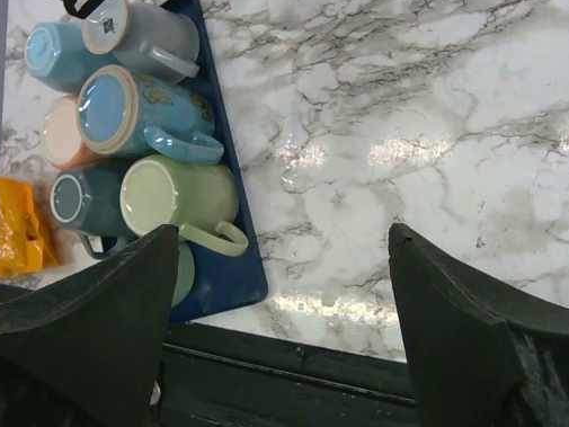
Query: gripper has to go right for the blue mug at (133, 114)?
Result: no
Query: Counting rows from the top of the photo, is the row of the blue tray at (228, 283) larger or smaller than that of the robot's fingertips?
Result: The row number is larger for the blue tray at (228, 283).
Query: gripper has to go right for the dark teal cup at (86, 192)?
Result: no
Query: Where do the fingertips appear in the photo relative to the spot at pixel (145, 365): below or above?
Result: In the photo, the fingertips are above the spot at pixel (145, 365).
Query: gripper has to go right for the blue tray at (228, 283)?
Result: no
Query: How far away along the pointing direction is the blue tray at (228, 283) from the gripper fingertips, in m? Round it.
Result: The blue tray at (228, 283) is 0.14 meters ahead.
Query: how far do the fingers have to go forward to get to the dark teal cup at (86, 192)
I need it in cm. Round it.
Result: 18 centimeters more.
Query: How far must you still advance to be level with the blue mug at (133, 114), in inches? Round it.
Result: Looks like 9 inches.
